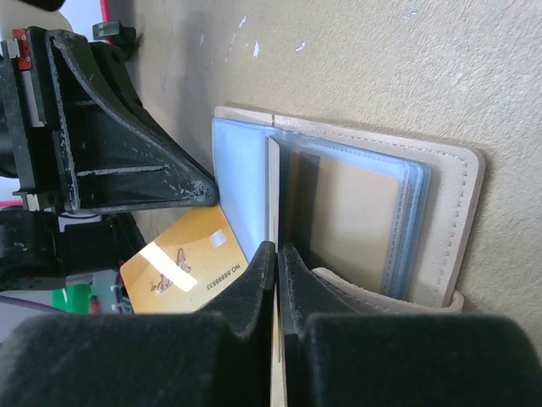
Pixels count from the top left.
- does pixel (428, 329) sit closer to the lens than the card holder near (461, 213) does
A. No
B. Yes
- B
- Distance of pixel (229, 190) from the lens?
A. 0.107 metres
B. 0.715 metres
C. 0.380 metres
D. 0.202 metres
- D
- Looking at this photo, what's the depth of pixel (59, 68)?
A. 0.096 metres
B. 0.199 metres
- B
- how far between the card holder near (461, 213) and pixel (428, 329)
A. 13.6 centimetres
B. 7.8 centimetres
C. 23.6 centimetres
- B
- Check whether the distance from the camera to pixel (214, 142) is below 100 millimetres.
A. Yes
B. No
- B
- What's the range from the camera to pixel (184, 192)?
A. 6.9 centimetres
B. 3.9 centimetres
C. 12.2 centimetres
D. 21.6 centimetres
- D
